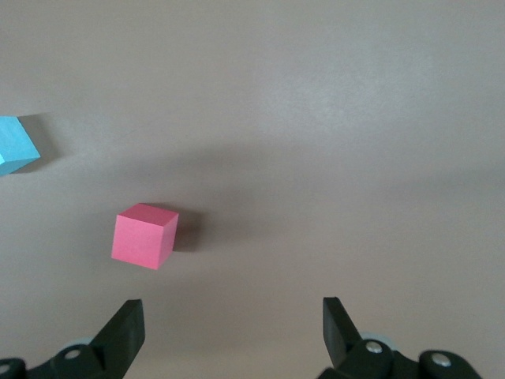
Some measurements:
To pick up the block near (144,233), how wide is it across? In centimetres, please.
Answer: The block near (144,233): about 7.6 cm.
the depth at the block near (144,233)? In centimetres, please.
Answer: The block near (144,233) sits about 37.5 cm away.
